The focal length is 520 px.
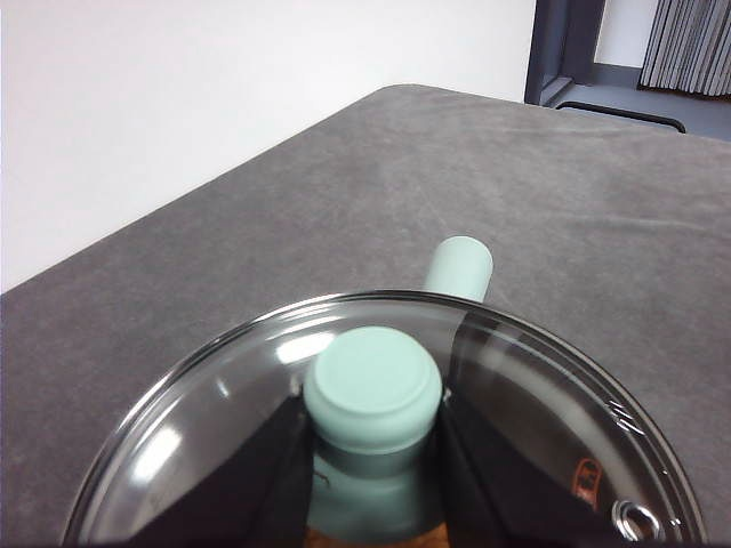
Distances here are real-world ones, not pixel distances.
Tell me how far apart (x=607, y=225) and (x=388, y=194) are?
216 mm

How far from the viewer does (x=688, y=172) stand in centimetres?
56.4

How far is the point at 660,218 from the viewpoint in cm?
49.6

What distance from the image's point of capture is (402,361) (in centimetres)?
10.9

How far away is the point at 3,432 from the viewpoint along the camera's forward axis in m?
0.330

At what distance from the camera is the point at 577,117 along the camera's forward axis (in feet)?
2.279

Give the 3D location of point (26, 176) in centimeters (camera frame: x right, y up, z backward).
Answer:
(-28.6, 8.1, -42.8)

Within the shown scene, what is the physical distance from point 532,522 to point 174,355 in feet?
1.144

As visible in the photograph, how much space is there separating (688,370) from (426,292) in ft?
0.836

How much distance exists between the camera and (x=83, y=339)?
394mm

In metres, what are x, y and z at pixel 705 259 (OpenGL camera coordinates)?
(0.282, 0.012, -0.444)

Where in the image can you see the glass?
(537, 400)

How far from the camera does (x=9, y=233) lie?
1.418 ft

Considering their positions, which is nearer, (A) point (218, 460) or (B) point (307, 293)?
(A) point (218, 460)

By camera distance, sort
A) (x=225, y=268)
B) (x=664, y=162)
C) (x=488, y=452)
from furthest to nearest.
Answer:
(x=664, y=162) > (x=225, y=268) > (x=488, y=452)

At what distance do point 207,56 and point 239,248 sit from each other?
0.687 feet

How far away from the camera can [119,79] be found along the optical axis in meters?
0.464

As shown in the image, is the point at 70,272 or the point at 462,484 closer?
the point at 462,484
